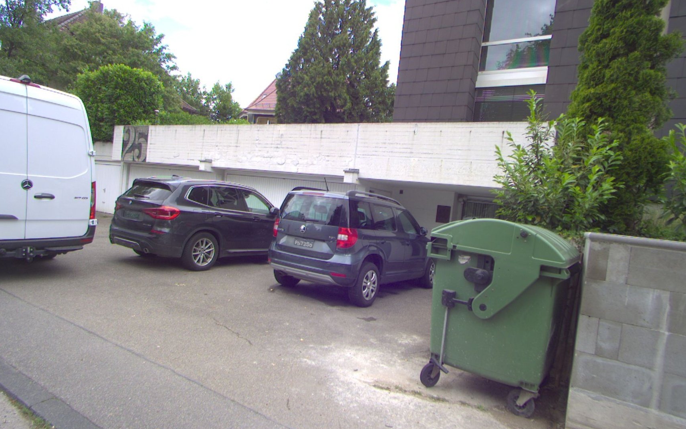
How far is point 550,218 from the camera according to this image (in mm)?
4212

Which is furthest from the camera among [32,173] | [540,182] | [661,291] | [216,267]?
[216,267]

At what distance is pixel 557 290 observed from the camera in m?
2.90

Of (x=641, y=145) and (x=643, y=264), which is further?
(x=641, y=145)

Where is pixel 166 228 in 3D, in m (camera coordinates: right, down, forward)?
(-2.94, 0.22, 6.57)

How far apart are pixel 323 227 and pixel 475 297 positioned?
297cm

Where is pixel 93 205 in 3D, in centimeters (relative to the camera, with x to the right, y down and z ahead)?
(-389, -14, 613)

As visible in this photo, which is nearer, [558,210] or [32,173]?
[558,210]

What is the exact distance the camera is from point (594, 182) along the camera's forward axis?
4253 mm

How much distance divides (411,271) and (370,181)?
118 inches

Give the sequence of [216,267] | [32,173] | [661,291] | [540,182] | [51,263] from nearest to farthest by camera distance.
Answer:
[661,291] < [540,182] < [32,173] < [51,263] < [216,267]

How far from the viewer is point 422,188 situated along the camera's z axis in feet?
36.0

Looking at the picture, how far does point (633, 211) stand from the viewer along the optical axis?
4.25m

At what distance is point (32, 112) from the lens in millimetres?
5318

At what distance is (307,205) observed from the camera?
671cm

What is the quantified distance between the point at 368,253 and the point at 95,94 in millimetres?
15689

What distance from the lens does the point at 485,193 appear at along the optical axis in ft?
32.1

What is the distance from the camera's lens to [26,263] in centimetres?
634

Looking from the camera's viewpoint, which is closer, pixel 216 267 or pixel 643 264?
pixel 643 264

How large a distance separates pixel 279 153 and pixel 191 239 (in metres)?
4.79

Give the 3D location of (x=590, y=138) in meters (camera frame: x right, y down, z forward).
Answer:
(2.80, -0.83, 4.52)

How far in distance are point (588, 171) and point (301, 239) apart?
377cm

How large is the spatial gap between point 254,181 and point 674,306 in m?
11.2
